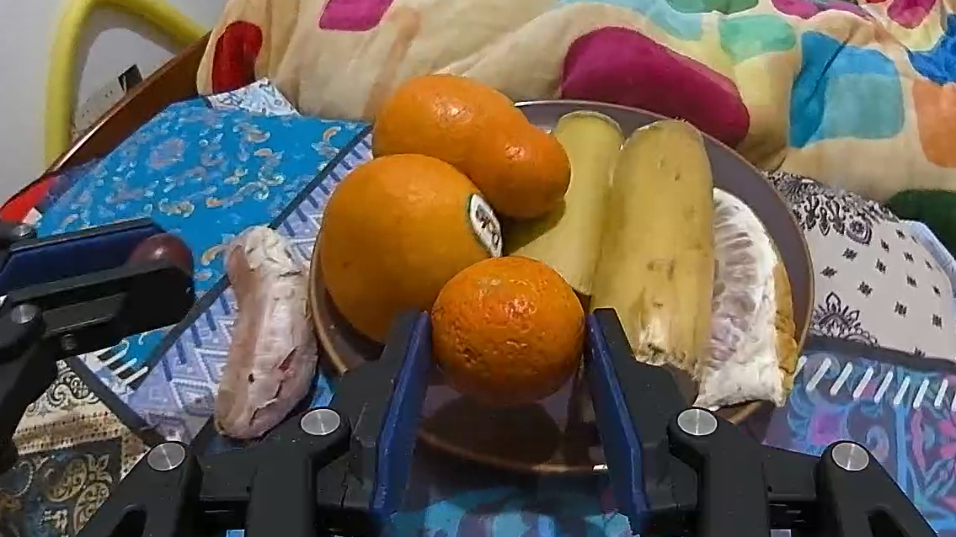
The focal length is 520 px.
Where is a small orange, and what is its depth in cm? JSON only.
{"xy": [508, 329], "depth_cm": 10.9}
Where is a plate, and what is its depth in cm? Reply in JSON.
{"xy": [510, 441], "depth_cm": 13.6}
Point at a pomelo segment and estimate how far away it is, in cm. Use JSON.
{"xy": [264, 340], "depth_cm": 15.5}
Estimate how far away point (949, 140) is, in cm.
33.0
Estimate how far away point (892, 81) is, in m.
0.380
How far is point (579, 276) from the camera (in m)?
0.158
